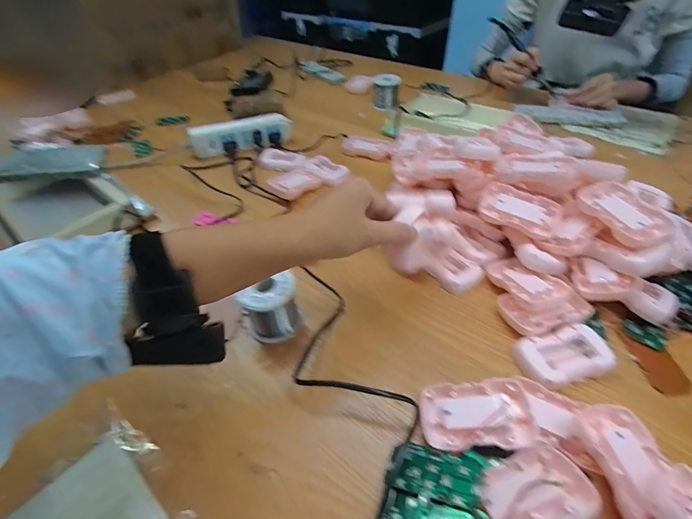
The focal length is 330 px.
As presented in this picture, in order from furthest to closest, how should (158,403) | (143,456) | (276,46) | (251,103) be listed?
(276,46), (251,103), (158,403), (143,456)

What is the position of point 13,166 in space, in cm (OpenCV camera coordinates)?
(-58.2, -16.2, 58.5)

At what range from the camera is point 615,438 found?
26.2cm

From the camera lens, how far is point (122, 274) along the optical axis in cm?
21.1

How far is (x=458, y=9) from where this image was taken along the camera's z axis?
6.732 ft

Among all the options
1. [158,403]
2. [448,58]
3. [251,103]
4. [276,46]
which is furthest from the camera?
[448,58]

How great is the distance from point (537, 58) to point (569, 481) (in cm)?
82.0

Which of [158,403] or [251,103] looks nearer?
[158,403]

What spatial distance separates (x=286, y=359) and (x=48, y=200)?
53.5 centimetres

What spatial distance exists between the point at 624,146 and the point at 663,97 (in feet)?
1.098

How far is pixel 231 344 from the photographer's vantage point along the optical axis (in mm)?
372

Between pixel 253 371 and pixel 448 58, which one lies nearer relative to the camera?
pixel 253 371

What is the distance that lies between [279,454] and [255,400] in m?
0.057

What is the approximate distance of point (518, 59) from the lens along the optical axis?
0.751 meters

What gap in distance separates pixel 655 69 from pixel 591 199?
77.2 cm

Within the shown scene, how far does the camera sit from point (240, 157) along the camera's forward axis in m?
0.673

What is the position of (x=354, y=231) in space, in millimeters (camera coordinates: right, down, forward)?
(7, -23, 266)

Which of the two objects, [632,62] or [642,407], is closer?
[642,407]

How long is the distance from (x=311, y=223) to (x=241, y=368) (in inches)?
7.47

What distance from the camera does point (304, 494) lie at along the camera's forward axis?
10.73 inches

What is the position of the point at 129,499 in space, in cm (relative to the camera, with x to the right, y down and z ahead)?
(-17.4, 19.3, 26.8)

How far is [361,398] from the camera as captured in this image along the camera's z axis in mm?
327

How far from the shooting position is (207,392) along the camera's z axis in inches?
13.04
